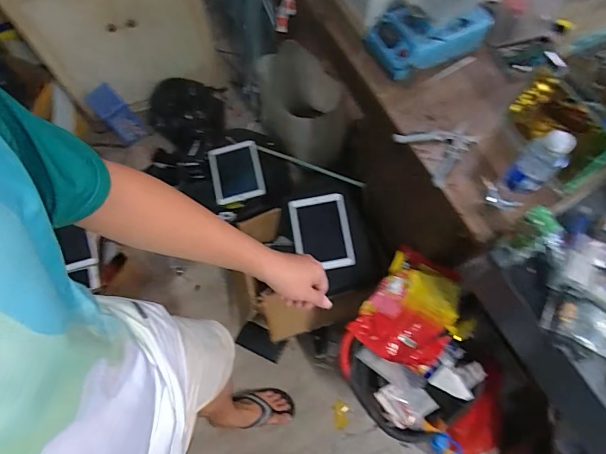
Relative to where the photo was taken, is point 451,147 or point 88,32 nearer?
point 451,147

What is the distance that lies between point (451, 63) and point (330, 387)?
102.1cm

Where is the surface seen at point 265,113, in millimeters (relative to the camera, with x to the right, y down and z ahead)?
(-148, -460, 1645)

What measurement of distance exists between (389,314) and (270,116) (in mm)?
972

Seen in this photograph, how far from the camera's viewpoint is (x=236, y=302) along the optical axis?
4.553 feet

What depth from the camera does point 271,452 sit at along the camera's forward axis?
127.4cm

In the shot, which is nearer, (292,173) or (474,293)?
(474,293)

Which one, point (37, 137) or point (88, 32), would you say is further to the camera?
point (88, 32)

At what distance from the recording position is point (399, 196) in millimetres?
1194

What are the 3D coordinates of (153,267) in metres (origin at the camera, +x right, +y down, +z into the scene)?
(-0.518, 0.141, 1.424)

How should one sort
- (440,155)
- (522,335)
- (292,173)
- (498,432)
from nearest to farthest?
(440,155), (522,335), (498,432), (292,173)

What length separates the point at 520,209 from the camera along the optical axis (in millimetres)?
744

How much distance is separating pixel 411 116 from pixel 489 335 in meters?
0.770

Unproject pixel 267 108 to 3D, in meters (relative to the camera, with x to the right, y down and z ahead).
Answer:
(-0.140, -0.477, 1.629)

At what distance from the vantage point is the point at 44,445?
27.2 centimetres

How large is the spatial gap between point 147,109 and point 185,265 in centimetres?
72.9

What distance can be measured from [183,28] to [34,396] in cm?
148.2

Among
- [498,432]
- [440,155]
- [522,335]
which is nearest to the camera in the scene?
[440,155]

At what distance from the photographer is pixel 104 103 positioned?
161.2 cm

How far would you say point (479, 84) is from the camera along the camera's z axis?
0.890 meters

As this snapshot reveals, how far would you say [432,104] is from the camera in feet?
2.866

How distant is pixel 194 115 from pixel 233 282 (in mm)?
662

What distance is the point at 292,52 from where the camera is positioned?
140.5cm
